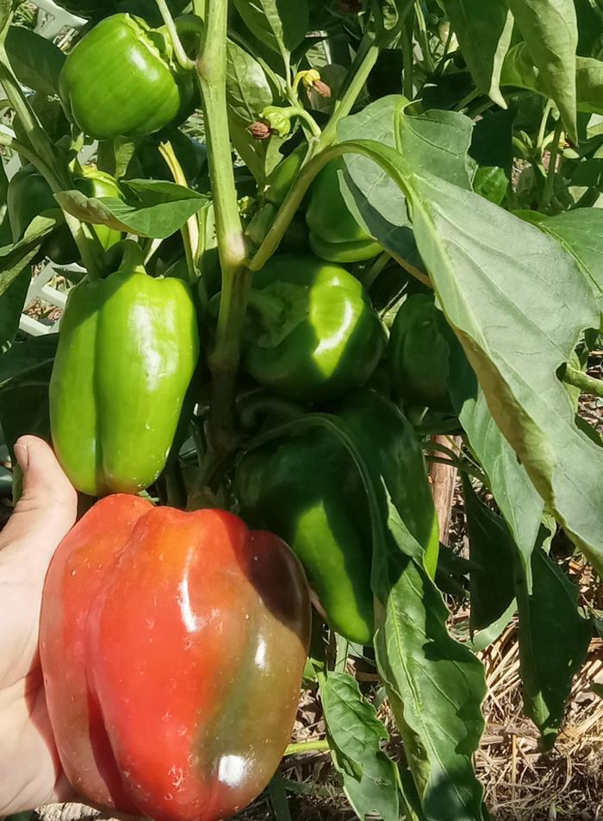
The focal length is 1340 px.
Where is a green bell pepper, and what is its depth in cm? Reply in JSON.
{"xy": [339, 504], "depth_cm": 58.7}
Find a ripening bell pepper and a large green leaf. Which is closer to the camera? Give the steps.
Ripening bell pepper: pixel (121, 377), depth ≈ 56.8 cm
Large green leaf: pixel (494, 456), depth ≈ 50.3 cm
Compare the depths: 50.3 < 56.8
Closer to the camera: large green leaf
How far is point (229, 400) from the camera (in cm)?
60.1
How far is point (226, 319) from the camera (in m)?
0.57
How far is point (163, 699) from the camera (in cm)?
55.3
